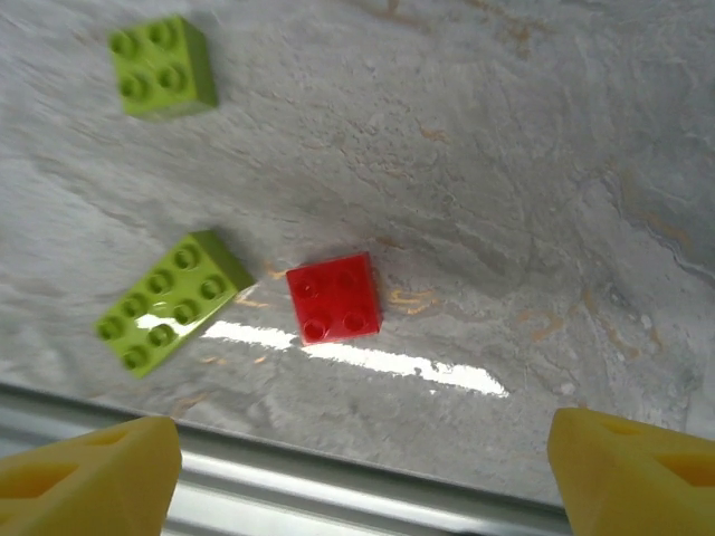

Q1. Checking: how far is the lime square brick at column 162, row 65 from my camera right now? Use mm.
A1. around 165 mm

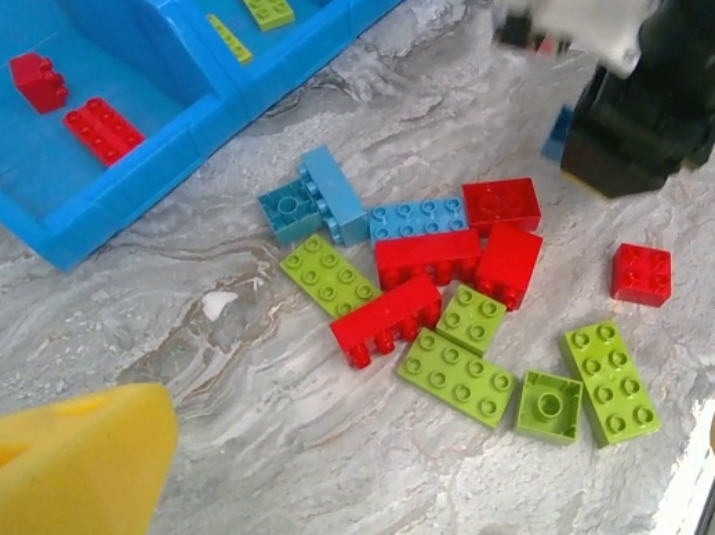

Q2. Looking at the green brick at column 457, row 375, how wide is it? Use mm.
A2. around 32 mm

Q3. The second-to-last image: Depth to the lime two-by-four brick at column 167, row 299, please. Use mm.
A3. around 179 mm

